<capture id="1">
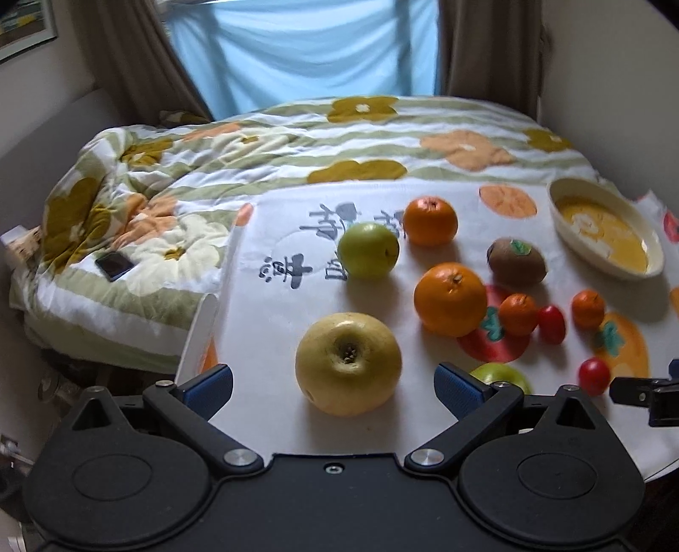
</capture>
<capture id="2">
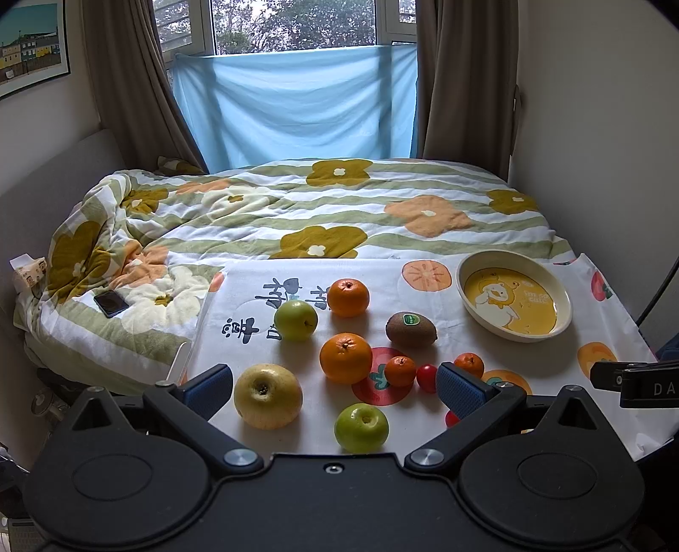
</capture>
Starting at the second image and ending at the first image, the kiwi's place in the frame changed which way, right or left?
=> Right
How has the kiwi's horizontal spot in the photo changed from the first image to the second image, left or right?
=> Left
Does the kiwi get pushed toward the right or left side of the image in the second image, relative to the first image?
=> Left
